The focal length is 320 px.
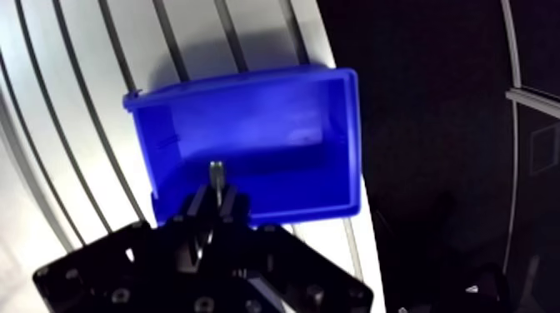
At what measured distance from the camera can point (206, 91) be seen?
0.628 feet

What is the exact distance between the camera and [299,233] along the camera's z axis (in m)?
0.316

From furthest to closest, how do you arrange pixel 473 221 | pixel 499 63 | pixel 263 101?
pixel 473 221
pixel 499 63
pixel 263 101

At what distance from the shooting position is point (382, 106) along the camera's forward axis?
1.211m

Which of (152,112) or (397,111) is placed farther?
(397,111)

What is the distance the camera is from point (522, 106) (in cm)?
120.8

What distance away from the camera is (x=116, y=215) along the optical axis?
307 millimetres

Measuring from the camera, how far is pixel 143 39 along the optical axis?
0.799 ft

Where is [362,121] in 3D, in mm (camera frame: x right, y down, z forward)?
(339, -172, 1234)

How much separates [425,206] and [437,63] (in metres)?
0.664

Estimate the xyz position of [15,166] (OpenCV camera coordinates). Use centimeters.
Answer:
(-29.7, 0.2, 27.4)

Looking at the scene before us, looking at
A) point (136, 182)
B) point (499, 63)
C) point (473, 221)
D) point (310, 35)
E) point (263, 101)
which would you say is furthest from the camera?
point (473, 221)

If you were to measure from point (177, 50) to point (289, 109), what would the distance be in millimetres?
110

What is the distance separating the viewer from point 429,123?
1241 millimetres

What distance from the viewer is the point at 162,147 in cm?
26.0

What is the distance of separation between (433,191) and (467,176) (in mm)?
197

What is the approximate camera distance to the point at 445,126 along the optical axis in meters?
1.246

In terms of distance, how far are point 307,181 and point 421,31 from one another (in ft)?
3.709

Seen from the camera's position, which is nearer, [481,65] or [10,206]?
[10,206]

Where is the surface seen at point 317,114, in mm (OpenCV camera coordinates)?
(35, -43, 271)

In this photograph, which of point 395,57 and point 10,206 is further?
point 395,57

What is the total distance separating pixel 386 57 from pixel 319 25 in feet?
3.351

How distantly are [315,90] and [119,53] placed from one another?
0.179m
